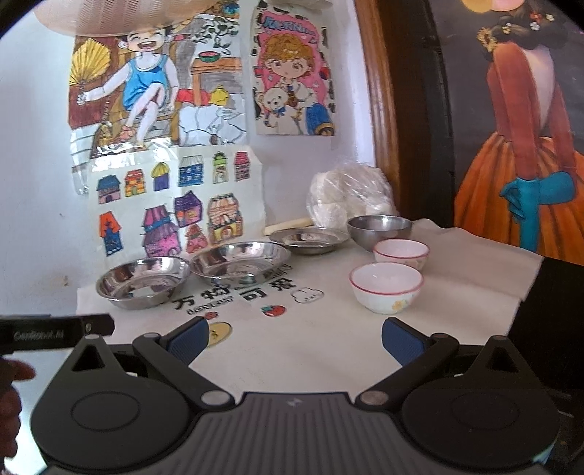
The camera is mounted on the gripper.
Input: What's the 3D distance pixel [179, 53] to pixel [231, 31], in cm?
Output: 14.3 cm.
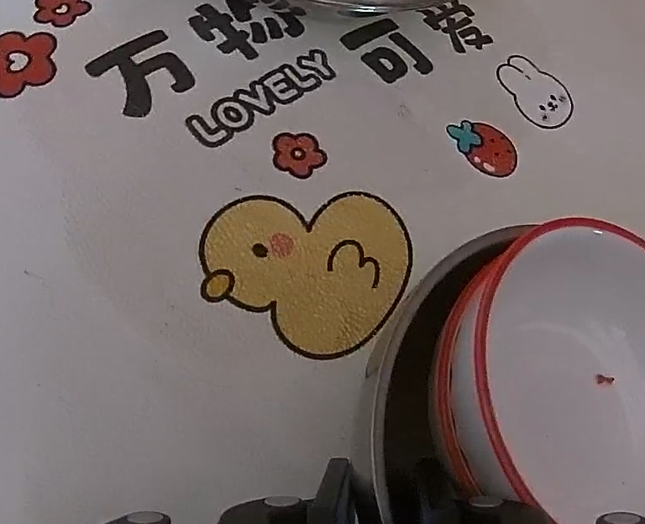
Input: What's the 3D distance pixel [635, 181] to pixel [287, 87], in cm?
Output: 17.1 cm.
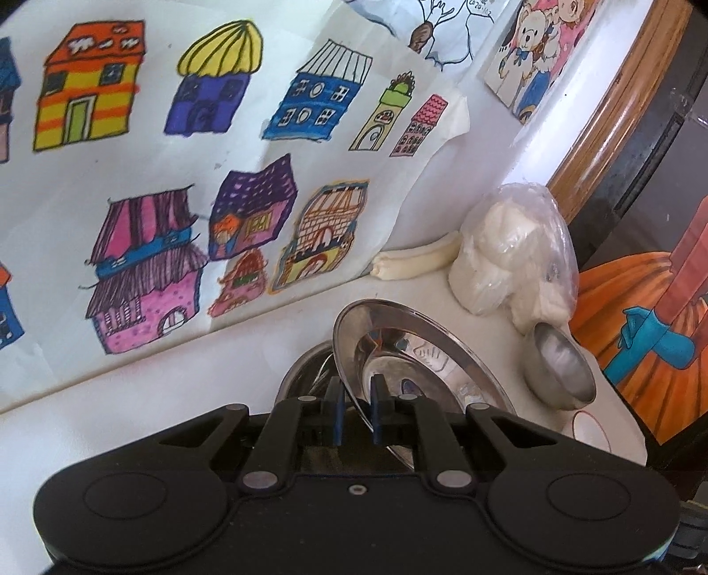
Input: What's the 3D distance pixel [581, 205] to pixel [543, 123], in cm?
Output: 16.2 cm.
